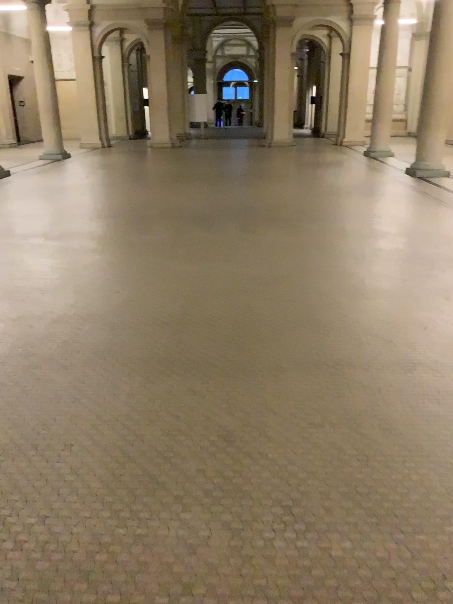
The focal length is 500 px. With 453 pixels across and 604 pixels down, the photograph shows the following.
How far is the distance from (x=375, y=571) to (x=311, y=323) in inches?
81.2

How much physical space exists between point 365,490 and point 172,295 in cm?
247

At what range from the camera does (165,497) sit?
2.01 meters

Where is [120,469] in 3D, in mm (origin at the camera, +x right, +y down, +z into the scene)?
(-455, 753, 2164)

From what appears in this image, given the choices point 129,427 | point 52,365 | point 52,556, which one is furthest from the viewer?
point 52,365

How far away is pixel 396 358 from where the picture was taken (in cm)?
311

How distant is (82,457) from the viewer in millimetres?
2236

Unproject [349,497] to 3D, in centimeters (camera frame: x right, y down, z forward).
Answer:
(50, 81, 201)

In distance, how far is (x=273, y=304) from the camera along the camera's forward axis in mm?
3939

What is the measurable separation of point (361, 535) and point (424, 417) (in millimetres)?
883

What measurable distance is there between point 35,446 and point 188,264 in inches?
110

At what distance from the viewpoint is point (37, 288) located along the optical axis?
14.2 feet

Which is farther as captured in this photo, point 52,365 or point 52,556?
point 52,365

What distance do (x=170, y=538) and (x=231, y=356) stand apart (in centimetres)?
144

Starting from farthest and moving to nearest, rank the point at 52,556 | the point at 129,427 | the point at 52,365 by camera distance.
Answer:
the point at 52,365 > the point at 129,427 > the point at 52,556

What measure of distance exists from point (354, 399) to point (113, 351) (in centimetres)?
153

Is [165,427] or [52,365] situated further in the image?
[52,365]

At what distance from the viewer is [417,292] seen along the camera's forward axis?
4.18 m

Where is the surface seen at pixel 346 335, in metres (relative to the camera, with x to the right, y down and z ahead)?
(0.83, 0.27, 3.43)

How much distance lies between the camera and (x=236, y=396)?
272 centimetres

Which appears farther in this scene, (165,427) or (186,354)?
(186,354)

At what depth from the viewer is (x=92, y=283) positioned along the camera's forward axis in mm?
4422

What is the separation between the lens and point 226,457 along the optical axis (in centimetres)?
223
